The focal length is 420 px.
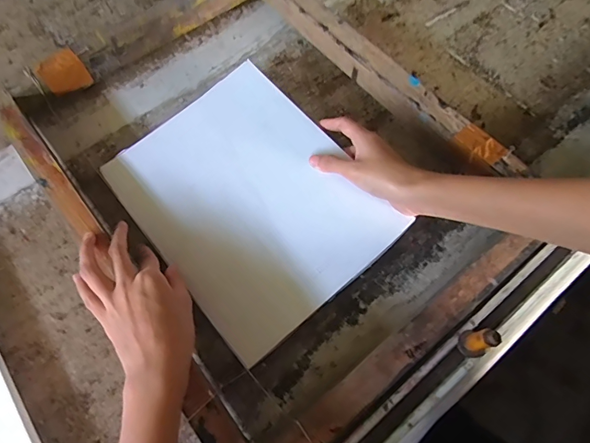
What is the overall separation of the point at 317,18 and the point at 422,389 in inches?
16.97

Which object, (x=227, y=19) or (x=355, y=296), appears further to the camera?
(x=227, y=19)

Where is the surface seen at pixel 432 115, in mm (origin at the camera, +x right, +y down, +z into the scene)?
(148, -116, 467)

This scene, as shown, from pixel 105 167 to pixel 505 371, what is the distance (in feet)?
4.039

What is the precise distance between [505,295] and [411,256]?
90 millimetres

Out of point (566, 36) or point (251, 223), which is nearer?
point (251, 223)

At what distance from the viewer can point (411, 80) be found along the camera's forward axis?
0.483 meters

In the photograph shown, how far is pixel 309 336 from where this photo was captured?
1.350 feet

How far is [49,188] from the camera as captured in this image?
0.402 metres

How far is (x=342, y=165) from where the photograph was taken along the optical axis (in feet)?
1.377

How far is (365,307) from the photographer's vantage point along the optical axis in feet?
1.397

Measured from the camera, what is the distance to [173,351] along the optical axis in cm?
31.6

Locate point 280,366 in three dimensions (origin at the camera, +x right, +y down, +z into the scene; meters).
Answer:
(-0.015, 0.136, 0.398)

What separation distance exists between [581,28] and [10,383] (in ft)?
2.654

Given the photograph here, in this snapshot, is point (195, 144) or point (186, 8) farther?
point (186, 8)

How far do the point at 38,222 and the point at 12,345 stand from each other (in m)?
0.130

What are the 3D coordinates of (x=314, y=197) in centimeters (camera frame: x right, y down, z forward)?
(1.8, -2.6, 43.5)

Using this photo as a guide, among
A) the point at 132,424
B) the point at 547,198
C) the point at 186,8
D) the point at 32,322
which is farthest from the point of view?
the point at 186,8

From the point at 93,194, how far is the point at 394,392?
36.6cm

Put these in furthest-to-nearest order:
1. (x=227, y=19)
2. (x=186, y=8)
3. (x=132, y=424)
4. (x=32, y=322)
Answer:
(x=227, y=19) → (x=186, y=8) → (x=32, y=322) → (x=132, y=424)

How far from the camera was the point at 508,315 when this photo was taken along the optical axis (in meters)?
0.402

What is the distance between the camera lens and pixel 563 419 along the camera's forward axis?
3.825ft

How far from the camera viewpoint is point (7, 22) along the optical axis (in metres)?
0.550
